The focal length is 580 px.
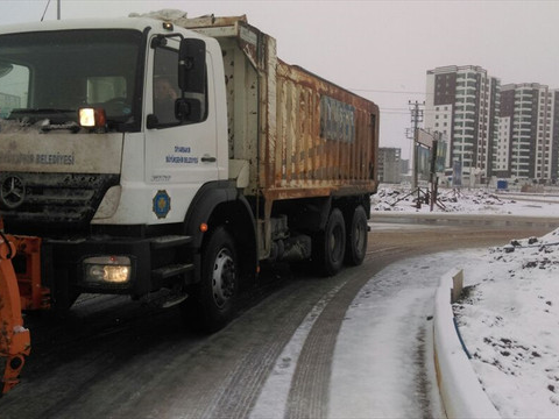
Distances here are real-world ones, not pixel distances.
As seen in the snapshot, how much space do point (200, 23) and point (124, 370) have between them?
152 inches

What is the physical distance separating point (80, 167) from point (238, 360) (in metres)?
2.14

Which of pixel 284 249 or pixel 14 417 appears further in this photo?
pixel 284 249

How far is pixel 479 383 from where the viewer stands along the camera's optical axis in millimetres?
3709

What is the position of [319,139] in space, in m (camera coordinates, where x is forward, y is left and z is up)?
(8.86, -0.62, 1.08)

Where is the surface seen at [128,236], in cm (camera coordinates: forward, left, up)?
(468, 121, -22)

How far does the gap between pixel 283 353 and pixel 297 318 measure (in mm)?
1371

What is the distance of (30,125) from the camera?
4.78 metres

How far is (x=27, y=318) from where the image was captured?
636cm

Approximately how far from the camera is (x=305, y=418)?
154 inches

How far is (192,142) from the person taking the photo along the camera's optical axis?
5445mm

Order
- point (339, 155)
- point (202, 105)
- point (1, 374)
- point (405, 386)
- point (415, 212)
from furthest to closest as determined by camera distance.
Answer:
point (415, 212) > point (339, 155) > point (202, 105) > point (405, 386) > point (1, 374)

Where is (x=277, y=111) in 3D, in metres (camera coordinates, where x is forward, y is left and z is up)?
(7.18, 0.02, 1.22)

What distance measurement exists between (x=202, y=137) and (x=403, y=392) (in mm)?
2960

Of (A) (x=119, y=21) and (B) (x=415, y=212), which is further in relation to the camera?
(B) (x=415, y=212)

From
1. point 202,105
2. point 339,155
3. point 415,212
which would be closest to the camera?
point 202,105

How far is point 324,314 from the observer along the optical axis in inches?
272

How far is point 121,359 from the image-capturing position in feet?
17.0

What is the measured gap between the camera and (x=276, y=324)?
21.2 ft

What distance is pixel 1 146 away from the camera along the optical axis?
15.7 feet

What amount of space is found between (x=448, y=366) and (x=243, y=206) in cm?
301

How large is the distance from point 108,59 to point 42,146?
0.91m

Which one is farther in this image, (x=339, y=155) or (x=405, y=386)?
(x=339, y=155)
